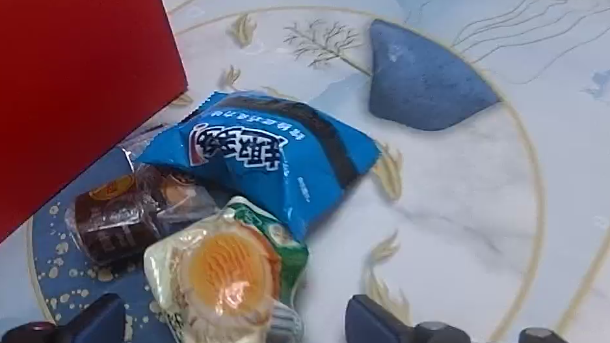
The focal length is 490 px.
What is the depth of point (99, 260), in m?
0.189
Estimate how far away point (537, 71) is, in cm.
22.6
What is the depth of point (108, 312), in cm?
12.2
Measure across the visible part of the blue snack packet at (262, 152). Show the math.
Real span ≈ 7.0 cm
Edges: (189, 116), (344, 193)
Span in the image = √((344 − 189)² + (193 − 116)²) = 173 px
